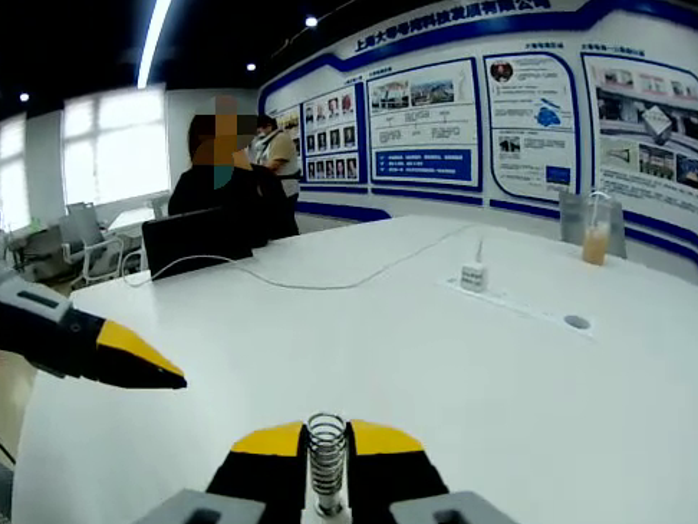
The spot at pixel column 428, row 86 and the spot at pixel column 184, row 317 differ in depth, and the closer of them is the spot at pixel column 184, row 317.
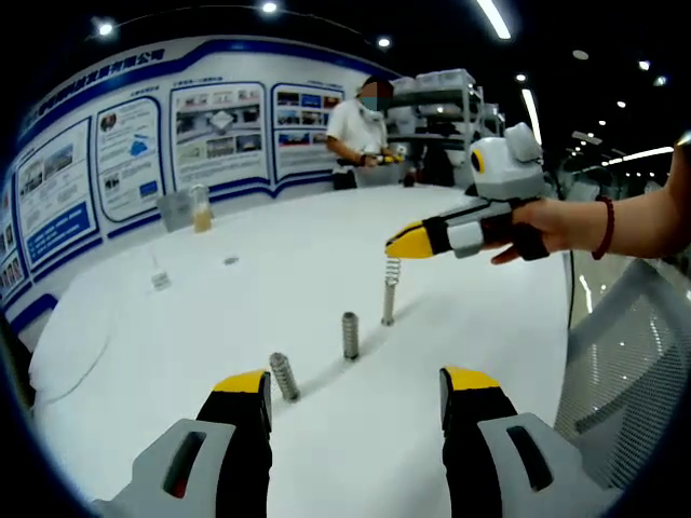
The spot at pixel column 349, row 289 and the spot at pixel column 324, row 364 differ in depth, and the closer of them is the spot at pixel column 324, row 364.
